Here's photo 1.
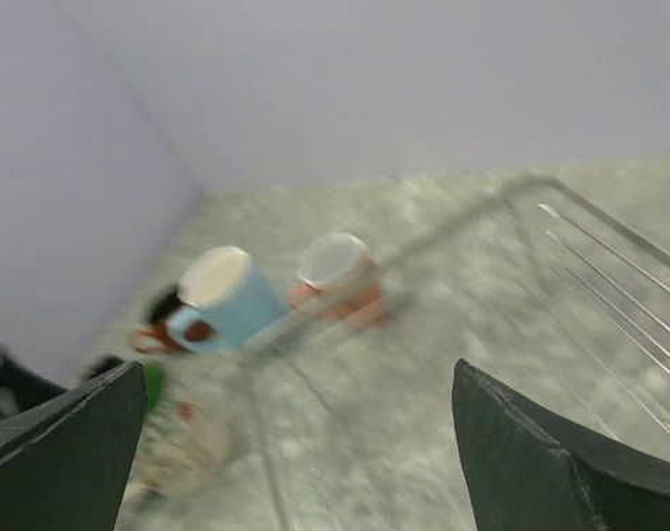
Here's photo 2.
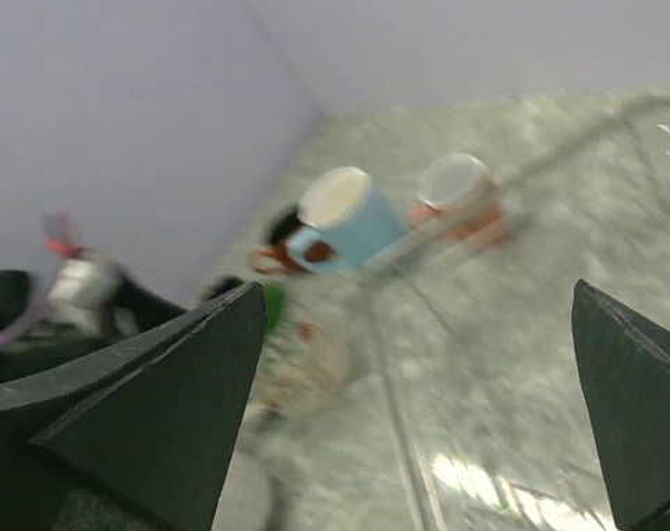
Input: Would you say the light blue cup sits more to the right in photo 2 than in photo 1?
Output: Yes.
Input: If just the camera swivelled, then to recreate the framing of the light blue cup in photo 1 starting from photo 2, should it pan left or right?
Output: Right.
